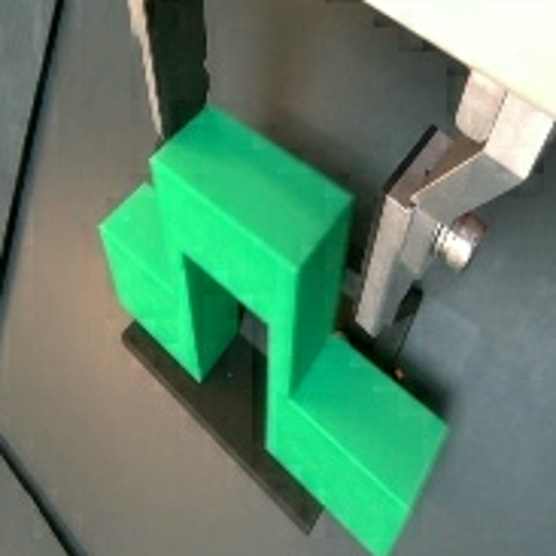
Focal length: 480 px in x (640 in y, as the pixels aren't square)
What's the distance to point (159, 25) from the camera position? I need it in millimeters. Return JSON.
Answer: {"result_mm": 140}
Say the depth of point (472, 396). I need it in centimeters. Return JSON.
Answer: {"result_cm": 20.4}
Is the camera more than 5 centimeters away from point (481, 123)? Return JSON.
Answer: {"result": true}
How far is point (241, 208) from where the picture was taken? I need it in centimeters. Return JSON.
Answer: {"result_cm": 14.7}
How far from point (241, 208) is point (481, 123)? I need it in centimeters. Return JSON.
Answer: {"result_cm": 7.2}
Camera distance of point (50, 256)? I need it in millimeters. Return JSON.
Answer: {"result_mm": 322}
